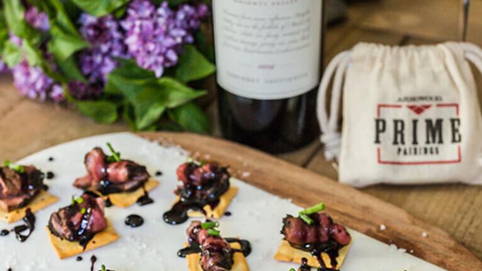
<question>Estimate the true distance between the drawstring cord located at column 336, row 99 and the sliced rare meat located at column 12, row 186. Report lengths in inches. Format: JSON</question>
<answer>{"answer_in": 10.0}</answer>
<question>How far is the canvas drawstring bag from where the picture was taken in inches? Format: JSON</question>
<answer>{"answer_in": 37.9}</answer>
